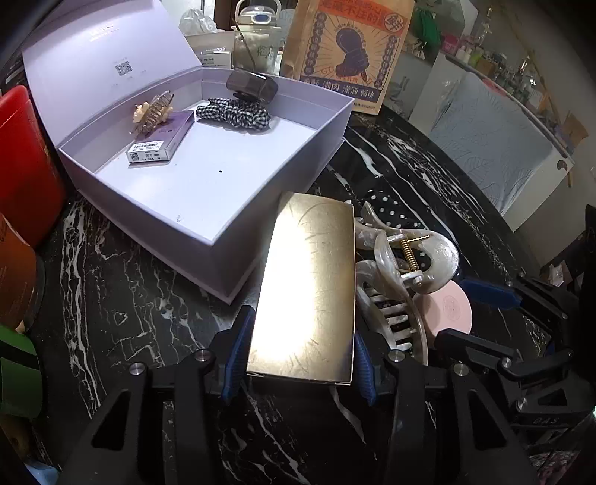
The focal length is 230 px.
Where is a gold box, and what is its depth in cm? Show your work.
Position in the image: (309, 284)
Edges: (262, 282), (353, 293)
Size in the image = √((353 − 262)² + (293 − 282)²) = 92 px
Real size ≈ 4.3 cm
Depth = focal length × real size / size in the image = 230 × 4.3 / 92 = 10.8 cm
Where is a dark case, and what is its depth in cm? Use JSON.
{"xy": [253, 86], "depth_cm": 19.1}
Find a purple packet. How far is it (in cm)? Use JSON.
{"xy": [164, 138], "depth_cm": 17.7}
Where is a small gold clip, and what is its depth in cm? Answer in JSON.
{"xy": [153, 108], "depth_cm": 16.8}
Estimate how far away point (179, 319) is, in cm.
11.9
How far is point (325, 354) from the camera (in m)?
0.091
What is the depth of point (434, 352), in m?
0.129
